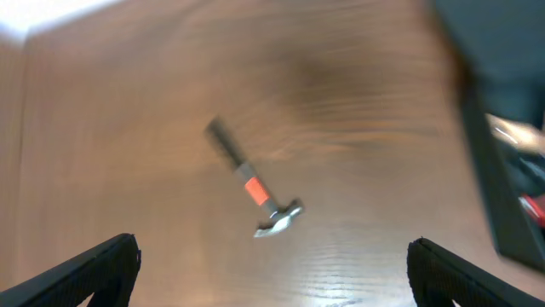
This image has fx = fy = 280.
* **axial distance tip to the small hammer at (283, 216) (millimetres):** 218
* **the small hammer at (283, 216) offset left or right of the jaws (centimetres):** right: 1.1
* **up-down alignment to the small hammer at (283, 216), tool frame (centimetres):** down: 15.9
